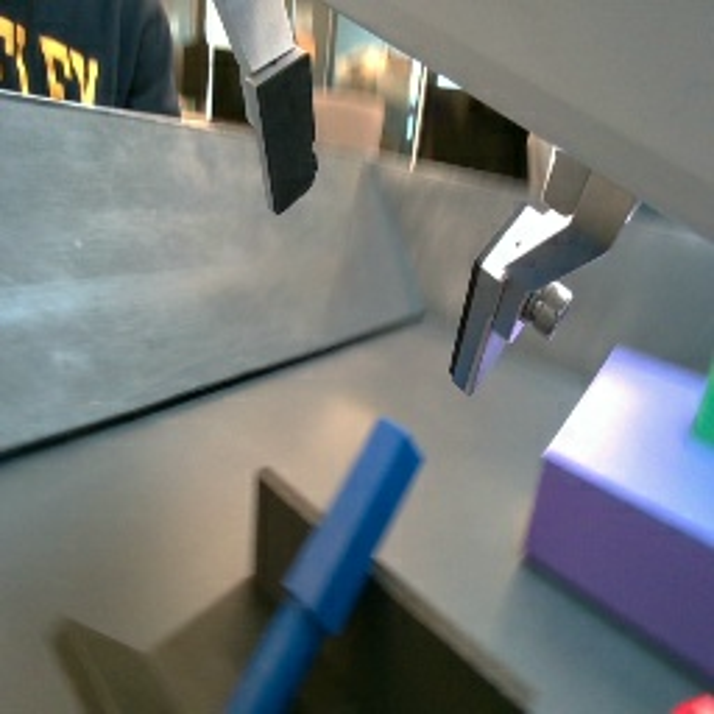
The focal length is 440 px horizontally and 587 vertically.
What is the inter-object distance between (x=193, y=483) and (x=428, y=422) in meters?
0.193

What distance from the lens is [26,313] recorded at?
0.897 feet

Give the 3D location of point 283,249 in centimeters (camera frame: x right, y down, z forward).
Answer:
(-6.9, -8.3, 45.3)

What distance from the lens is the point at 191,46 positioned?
263.6 centimetres

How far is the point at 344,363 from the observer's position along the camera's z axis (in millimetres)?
435

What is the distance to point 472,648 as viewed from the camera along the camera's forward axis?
0.135 m

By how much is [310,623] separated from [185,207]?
1.082 feet

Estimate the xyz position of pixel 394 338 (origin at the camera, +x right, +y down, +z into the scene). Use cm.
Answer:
(5.4, -1.6, 52.1)

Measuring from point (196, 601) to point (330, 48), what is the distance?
2.989 m

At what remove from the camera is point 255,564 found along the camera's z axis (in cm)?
19.8

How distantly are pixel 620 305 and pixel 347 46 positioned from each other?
2.641 m

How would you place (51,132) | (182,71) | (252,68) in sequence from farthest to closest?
(182,71), (51,132), (252,68)

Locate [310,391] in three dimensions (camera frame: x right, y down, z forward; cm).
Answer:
(-3.3, 2.3, 37.6)

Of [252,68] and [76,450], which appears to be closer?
[252,68]

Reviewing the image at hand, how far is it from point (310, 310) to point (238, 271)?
81 mm

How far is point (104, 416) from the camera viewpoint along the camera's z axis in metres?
0.282

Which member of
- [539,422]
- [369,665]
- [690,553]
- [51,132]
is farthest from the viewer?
[539,422]

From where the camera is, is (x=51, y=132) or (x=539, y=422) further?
(x=539, y=422)

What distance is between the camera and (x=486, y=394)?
0.431m

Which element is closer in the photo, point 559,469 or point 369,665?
point 369,665

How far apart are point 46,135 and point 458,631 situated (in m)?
0.376

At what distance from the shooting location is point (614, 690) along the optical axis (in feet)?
0.631

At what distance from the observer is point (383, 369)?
0.440 m
